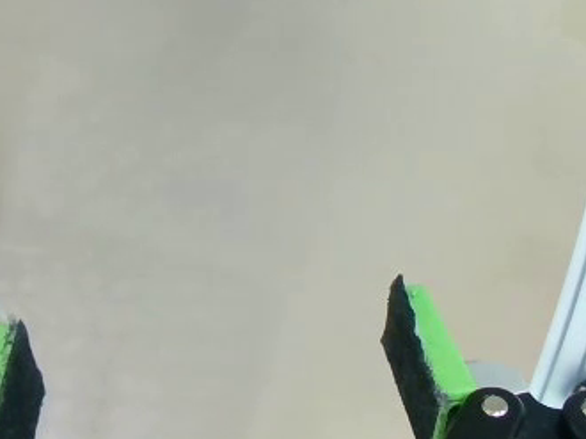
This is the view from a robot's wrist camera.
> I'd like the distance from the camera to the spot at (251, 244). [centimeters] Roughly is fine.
Approximately 31 centimeters.
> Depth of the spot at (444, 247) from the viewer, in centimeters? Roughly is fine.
Approximately 32 centimeters.
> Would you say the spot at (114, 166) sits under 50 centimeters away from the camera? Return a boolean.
True
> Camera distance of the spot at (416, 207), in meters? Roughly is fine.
Approximately 0.31 meters.
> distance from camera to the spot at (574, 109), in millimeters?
Approximately 320 millimeters.
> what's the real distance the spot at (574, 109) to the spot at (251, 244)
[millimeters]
Approximately 185 millimeters.
